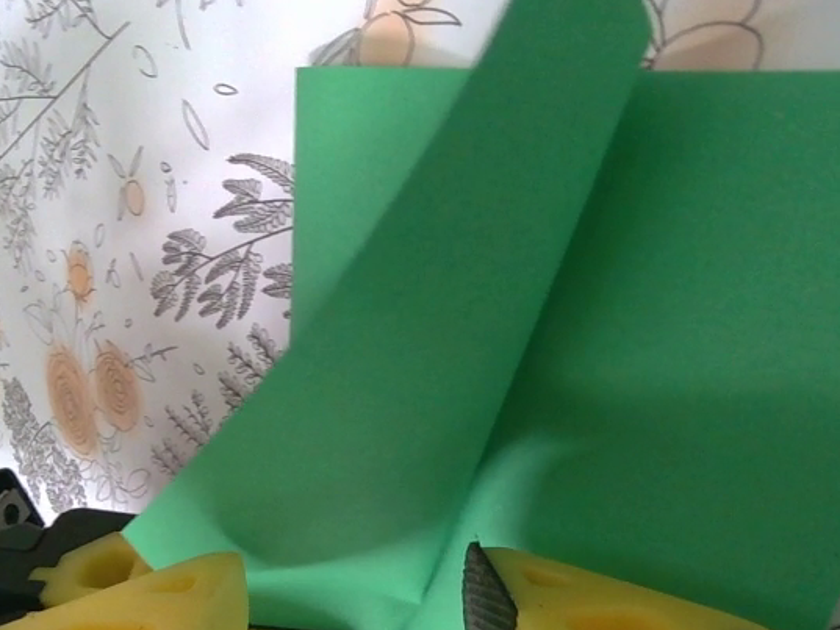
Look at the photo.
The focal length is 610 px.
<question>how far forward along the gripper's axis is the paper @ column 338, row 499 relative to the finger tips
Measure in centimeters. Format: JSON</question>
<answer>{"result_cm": 0.9}</answer>
